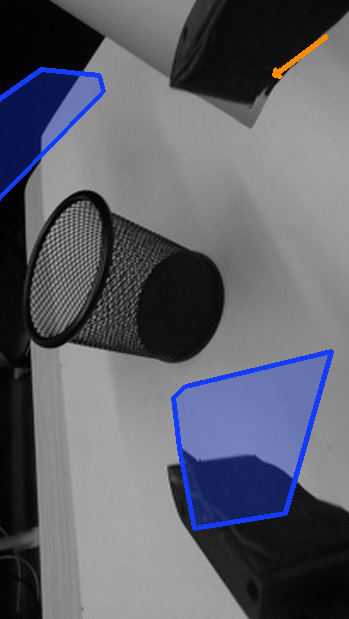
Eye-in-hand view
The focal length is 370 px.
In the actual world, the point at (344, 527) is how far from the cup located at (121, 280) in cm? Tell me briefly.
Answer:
About 14.6 centimetres, straight-line.
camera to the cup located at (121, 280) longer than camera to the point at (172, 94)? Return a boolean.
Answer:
false
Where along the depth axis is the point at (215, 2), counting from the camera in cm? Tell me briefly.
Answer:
The camera is 6.6 centimetres from the point at (215, 2).
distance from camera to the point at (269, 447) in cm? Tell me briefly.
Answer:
It's about 20.2 centimetres away.
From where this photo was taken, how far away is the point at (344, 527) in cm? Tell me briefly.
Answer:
The depth is 6.4 centimetres.
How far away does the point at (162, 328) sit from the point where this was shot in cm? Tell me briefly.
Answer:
Depth: 21.9 centimetres.
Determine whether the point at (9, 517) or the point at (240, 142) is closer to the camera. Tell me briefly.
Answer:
Looks like the point at (240, 142).
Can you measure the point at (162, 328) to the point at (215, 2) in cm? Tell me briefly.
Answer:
About 16.8 centimetres apart.
